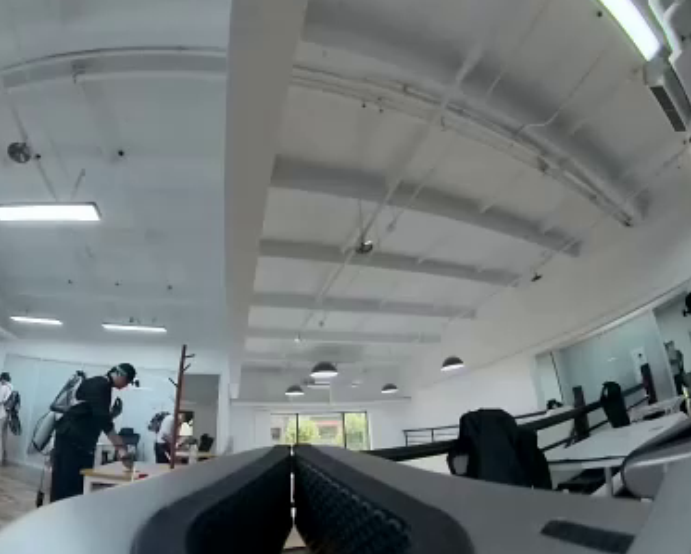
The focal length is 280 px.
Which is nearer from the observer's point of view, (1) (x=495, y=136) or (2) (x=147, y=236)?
(1) (x=495, y=136)

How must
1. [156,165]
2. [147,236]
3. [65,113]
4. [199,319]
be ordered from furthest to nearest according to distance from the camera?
[199,319] > [147,236] > [156,165] > [65,113]

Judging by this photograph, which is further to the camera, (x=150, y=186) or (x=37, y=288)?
(x=37, y=288)

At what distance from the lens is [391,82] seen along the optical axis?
2140 mm

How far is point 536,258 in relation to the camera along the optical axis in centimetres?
559.8

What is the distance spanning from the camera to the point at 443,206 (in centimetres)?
376.2

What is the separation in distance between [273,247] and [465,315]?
541.8 centimetres

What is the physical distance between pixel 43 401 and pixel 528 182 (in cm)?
954.7

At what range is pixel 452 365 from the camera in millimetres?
6134

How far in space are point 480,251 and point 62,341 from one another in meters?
8.845

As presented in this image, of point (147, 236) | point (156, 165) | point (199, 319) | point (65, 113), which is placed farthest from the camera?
point (199, 319)

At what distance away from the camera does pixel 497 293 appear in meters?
6.779

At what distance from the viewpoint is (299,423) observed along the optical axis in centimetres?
591.1

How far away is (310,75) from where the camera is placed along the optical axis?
1925mm

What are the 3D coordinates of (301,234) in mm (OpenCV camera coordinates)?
(-655, -649, 4178)

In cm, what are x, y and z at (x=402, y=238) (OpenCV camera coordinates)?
(92.1, -62.5, 455.8)

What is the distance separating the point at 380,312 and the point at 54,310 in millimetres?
7529

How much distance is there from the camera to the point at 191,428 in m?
4.756

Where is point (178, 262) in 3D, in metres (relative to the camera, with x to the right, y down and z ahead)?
(-2.731, -0.304, 4.123)

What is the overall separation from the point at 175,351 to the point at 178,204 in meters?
3.737

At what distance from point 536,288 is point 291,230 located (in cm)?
566.5

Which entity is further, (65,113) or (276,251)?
(276,251)

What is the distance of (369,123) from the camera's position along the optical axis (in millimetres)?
2690
